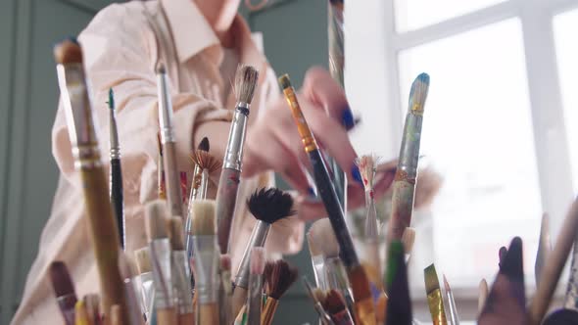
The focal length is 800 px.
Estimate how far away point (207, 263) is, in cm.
40.8
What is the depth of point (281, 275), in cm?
47.8
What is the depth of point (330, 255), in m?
0.463
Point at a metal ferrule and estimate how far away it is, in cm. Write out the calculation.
Pixel: (78, 116)
Endpoints: (69, 64), (89, 167)
Size in pixels = sqrt((89 - 69)^2 + (167 - 64)^2) = 105 px
Real size: about 4.6 cm
Distance from the camera = focal length * real size / size in pixels = 800 * 4.6 / 105 = 35.0 cm
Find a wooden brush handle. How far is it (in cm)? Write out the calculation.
Pixel: (226, 206)
Endpoints: (221, 253), (229, 169)
Size in pixels = sqrt((229 - 221)^2 + (253 - 169)^2) = 84 px
Real size: about 4.8 cm
Distance from the camera = focal length * real size / size in pixels = 800 * 4.8 / 84 = 45.7 cm
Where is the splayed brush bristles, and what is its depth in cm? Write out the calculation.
Pixel: (270, 205)
Endpoints: (247, 204), (292, 206)
Size in pixels = sqrt((292 - 247)^2 + (206 - 204)^2) = 45 px
Real size: about 2.8 cm
Distance from the camera = focal length * real size / size in pixels = 800 * 2.8 / 45 = 49.8 cm
